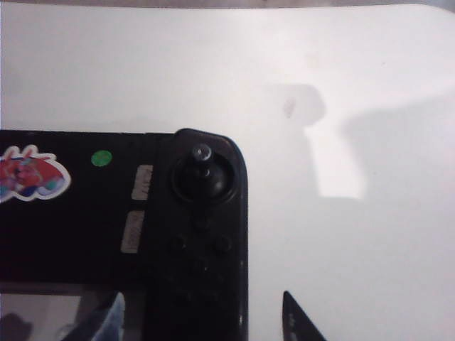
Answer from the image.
Prompt: If the camera pans steadily, which direction, left or right, keeps the remote control in view the longest?
Response: left

Prompt: Which way should a virtual pan shift the view, left or right, so that the remote control drifts toward the centre?
Response: left

Prompt: From which side should air be blown at the green light to move it away from the photo's middle, right or left?
Response: right

